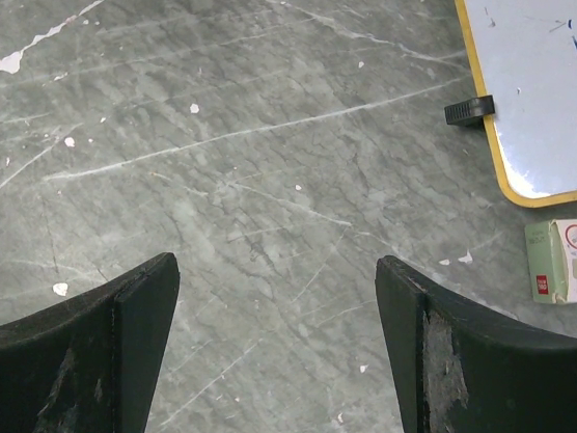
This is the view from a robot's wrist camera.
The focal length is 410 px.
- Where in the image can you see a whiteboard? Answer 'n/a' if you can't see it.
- 544,60
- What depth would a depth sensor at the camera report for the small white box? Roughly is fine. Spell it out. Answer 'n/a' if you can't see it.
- ten inches
